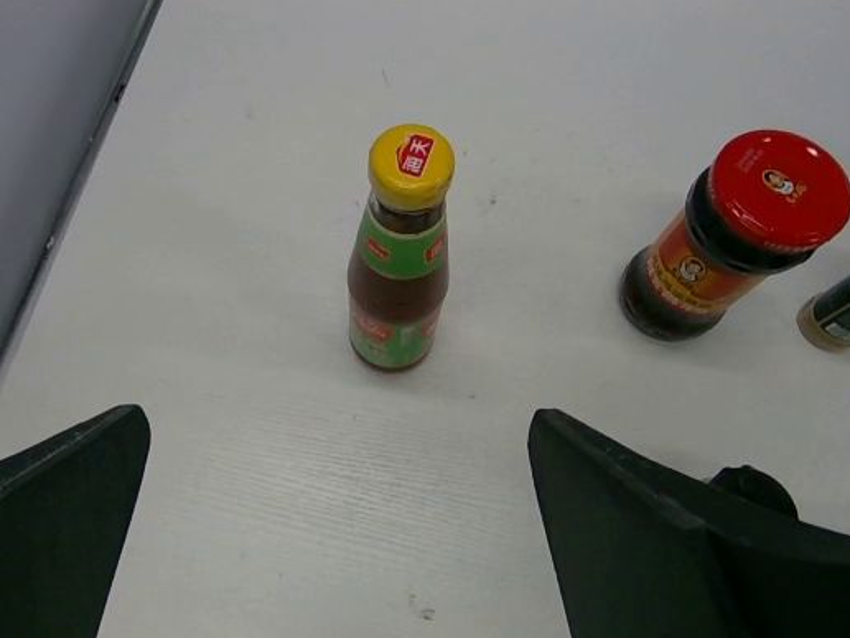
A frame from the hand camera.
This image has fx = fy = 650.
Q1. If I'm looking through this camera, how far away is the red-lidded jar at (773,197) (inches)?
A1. 11.8in.

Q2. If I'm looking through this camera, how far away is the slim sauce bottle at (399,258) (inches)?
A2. 11.0in.

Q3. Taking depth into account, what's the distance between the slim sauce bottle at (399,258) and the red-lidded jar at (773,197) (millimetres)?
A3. 181mm.

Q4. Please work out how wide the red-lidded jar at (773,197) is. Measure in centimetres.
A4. 5.6cm.

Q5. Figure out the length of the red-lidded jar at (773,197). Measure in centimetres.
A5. 14.0cm.

